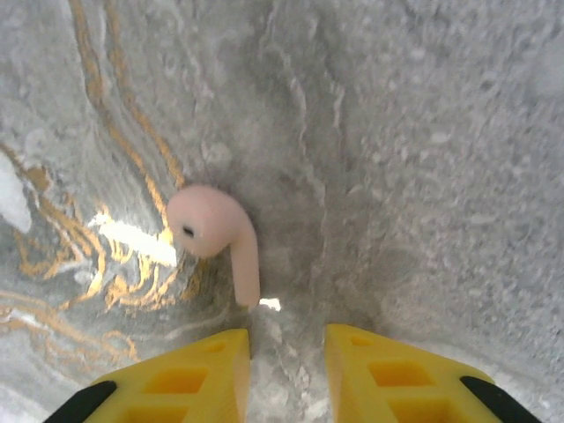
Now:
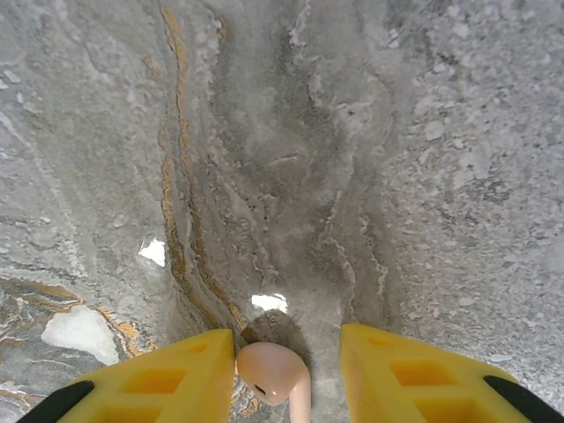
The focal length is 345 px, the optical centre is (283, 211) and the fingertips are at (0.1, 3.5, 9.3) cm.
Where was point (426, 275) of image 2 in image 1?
[390, 98]
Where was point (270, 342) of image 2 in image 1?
[206, 187]
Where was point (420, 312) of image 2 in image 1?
[386, 152]
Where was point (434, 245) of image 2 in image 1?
[399, 56]
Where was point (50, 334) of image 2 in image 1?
out of view
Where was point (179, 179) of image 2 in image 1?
out of view
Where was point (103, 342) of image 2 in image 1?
[12, 196]
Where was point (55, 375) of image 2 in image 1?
out of view
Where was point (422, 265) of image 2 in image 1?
[386, 84]
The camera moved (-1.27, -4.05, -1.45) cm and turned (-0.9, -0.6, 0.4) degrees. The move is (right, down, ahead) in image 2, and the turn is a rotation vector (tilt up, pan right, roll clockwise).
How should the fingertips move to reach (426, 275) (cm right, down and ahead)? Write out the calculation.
In image 1: (390, 98)
Lens distortion: small
Without the rotation = (390, 98) rotated by (0.9, 0.6, -0.4) degrees = (394, 91)
Disparity in y = 91 − 275 = -184 px
Pixels from centre = 91 − 211 = -120 px
Depth = (focal length × move down − pixels from centre × move ahead) ÷ disparity = (345 × (-4.05) − (-120) × (-1.45)) ÷ (-184) = (-1397.25 − 174) ÷ (-184) = -1571.25 ÷ (-184) = 8.5 cm
Right of the camera = (x − centre x) × depth ÷ focal length = (426 − 283) × 8.5 ÷ 345 = 3.5 cm
Down from the camera = (y − centre y) × depth ÷ focal length = (275 − 211) × 8.5 ÷ 345 = 1.6 cm
Offset = (right, down, depth) − fingertips = (3.5, 1.6, 8.5) − (0.1, 3.5, 9.3) = (3.4, -1.9, -0.8) cm
Between the fingers? no
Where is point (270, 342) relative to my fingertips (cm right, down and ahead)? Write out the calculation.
In image 1: (206, 187)
Lens distortion: small
Without the rotation = (206, 187) rotated by (0.9, 0.6, -0.4) degrees = (210, 182)
Disparity in y = 182 − 342 = -160 px
Pixels from centre = 182 − 211 = -29 px
Depth = (focal length × move down − pixels from centre × move ahead) ÷ disparity = (345 × (-4.05) − (-29) × (-1.45)) ÷ (-160) = (-1397.25 − 42.05) ÷ (-160) = -1439.3 ÷ (-160) = 9.0 cm
Right of the camera = (x − centre x) × depth ÷ focal length = (270 − 283) × 9.0 ÷ 345 = -0.3 cm
Down from the camera = (y − centre y) × depth ÷ focal length = (342 − 211) × 9.0 ÷ 345 = 3.4 cm
Offset = (right, down, depth) − fingertips = (-0.3, 3.4, 9.0) − (0.1, 3.5, 9.3) = (-0.4, -0.1, -0.3) cm
Between the fingers? yes
